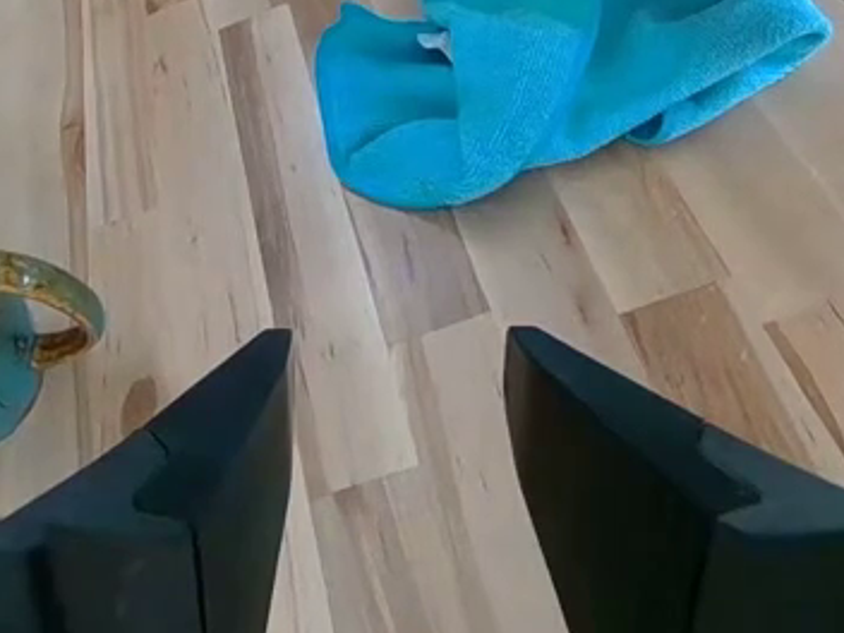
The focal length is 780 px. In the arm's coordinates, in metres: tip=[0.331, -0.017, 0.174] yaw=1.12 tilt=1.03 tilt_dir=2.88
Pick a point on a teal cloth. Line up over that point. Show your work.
Teal cloth: pixel (574, 22)
Spot straight below the gripper: (542, 611)
Error right in the picture ≈ 0.052 m
Error up in the picture ≈ 0.230 m
Picture right, in the arm's axes = (cos(yaw), sin(yaw)) = (cos(1.12), sin(1.12)) = (0.436, 0.900)
Picture up, in the arm's axes = (-sin(yaw), cos(yaw)) = (-0.900, 0.436)
Move = error right × picture right + error up × picture up = 0.052 × (0.436, 0.900) + 0.230 × (-0.900, 0.436) = (-0.184, 0.147) m
New position = tip + move = (0.331, -0.017) + (-0.184, 0.147) = (0.147, 0.130) m
Distance to move = √((-0.184)² + 0.147²) = 0.236 m
Lined up to begin with (within 0.02 m)? 0.236 ≥ 0.02, so no
